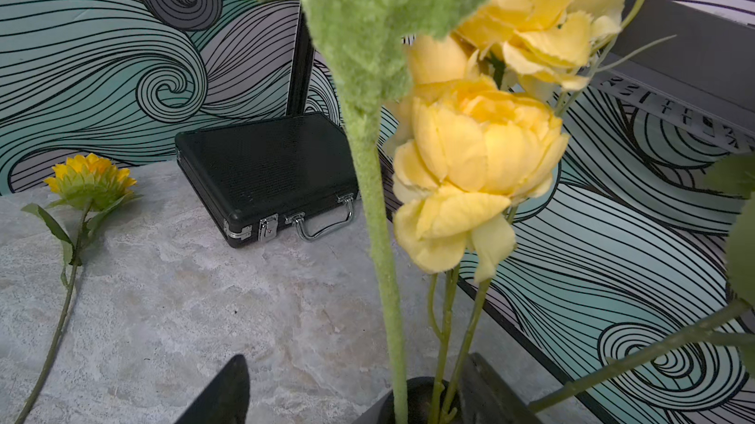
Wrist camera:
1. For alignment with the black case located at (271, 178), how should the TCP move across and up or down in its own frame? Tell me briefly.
You'd move 12.6 cm left and 11.4 cm down.
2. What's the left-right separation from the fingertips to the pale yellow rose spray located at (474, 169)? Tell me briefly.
Maybe 3.8 cm right.
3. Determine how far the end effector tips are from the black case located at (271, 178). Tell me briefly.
42.8 cm from the fingertips.
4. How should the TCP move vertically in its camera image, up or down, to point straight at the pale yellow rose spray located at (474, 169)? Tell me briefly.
I'd say up.
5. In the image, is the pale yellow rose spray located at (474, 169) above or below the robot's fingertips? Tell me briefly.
The pale yellow rose spray located at (474, 169) appears above the robot's fingertips in the image.
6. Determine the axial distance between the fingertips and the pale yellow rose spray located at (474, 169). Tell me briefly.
Roughly 2.8 cm.
